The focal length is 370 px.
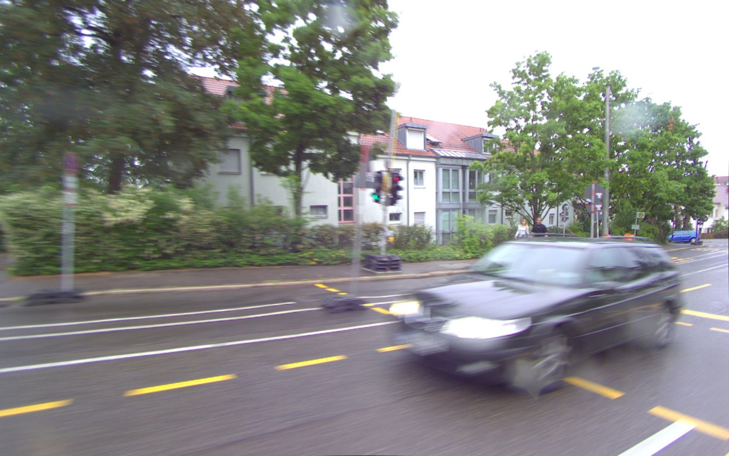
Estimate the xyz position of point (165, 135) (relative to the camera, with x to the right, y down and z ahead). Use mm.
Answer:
(-5424, -2447, 10043)

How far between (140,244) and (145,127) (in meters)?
2.87

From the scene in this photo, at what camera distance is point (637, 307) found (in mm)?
4566

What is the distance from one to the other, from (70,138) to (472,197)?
2301 cm

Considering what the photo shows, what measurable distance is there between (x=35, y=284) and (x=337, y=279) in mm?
6692

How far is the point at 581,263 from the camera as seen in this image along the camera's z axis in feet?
21.2

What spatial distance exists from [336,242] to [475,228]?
6.91m

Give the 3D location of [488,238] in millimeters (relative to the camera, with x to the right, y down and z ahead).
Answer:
(5847, 341, 18002)

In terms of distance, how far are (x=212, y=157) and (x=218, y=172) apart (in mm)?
7451

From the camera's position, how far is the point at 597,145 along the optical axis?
20.0 meters

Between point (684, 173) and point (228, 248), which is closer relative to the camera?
point (228, 248)

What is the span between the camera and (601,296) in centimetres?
430

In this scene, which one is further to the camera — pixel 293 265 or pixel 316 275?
pixel 293 265

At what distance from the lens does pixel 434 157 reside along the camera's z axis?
25.2m

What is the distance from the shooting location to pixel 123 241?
918cm

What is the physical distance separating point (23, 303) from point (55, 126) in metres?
6.12

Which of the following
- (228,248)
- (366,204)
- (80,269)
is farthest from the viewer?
(366,204)

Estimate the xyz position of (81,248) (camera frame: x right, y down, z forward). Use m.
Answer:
(-6.86, 0.41, 8.96)

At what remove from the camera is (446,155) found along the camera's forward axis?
25.0m

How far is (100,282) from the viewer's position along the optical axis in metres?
8.68

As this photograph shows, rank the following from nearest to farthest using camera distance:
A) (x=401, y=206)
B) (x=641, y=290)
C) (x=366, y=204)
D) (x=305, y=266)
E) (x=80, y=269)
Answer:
(x=641, y=290)
(x=80, y=269)
(x=305, y=266)
(x=366, y=204)
(x=401, y=206)

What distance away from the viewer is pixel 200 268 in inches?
407

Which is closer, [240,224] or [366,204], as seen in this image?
[240,224]
